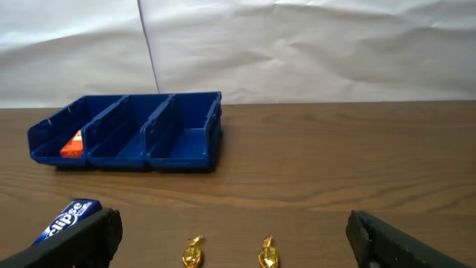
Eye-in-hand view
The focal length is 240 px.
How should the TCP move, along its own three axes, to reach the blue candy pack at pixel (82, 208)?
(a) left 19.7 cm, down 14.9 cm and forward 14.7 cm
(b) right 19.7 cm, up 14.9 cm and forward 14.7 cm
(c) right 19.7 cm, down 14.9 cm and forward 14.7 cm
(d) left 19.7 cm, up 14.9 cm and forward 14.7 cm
a
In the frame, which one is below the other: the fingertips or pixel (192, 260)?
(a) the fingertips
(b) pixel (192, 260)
b
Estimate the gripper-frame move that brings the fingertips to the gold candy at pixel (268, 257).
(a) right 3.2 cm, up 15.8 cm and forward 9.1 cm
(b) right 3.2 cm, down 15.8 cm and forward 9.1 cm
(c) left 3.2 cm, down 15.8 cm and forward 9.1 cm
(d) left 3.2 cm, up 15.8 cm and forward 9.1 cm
b
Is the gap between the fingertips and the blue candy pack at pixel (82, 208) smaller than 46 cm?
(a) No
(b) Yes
b
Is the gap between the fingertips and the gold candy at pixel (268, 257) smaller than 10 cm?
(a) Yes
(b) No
b
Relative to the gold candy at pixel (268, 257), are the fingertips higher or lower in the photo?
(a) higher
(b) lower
a
